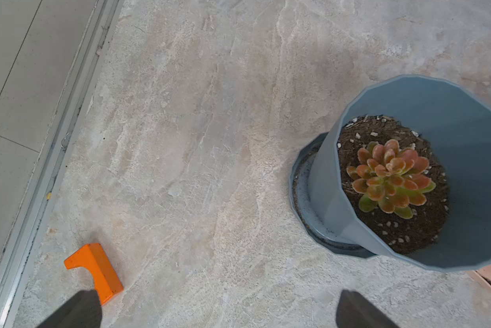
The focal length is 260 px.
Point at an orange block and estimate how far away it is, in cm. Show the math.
Position in the image: (96, 271)
Endpoints: (78, 249), (114, 296)
Size in the image = sqrt((114 - 78)^2 + (296 - 249)^2) = 59 px
Real size: about 5.9 cm
Distance from the camera = focal length * real size / size in the image = 260 * 5.9 / 59 = 26.0 cm
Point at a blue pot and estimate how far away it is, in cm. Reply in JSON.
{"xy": [465, 97], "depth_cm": 21.3}
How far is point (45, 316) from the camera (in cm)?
29.1
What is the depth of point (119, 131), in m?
0.347
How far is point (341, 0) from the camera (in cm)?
38.6
